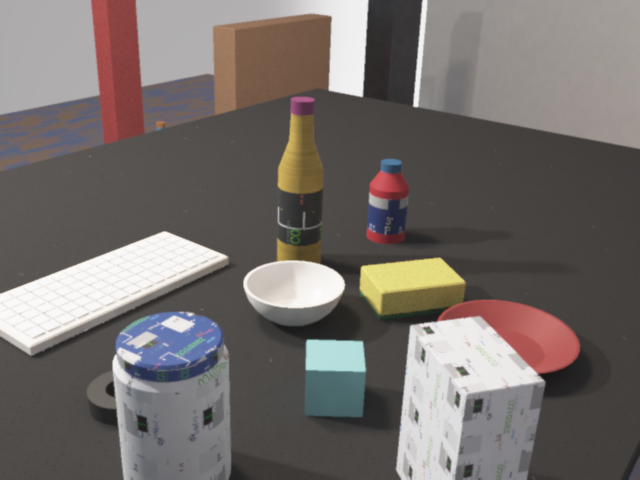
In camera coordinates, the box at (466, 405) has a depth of 495 millimeters.
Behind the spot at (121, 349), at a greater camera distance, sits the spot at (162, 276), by 380 millimeters.
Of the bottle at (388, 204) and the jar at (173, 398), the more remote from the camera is the bottle.
